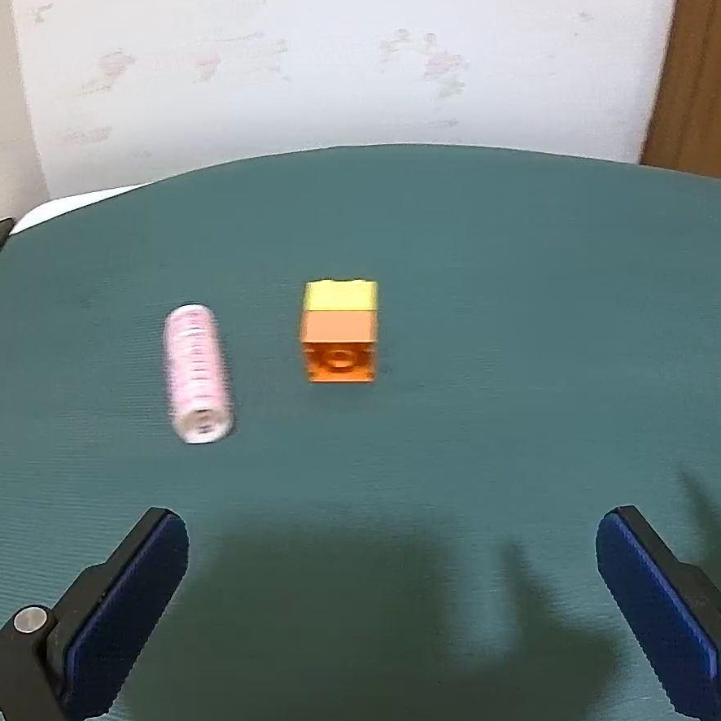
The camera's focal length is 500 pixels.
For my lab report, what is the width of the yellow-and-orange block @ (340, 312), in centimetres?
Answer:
I'd say 3.4cm.
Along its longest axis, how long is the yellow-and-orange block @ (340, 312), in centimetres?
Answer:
Looks like 4.8cm.
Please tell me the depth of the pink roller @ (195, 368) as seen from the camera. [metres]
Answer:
Close to 0.211m.
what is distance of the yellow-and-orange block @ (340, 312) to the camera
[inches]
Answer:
Looks like 9.0in.
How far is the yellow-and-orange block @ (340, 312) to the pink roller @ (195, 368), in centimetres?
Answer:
Estimated: 7.0cm.
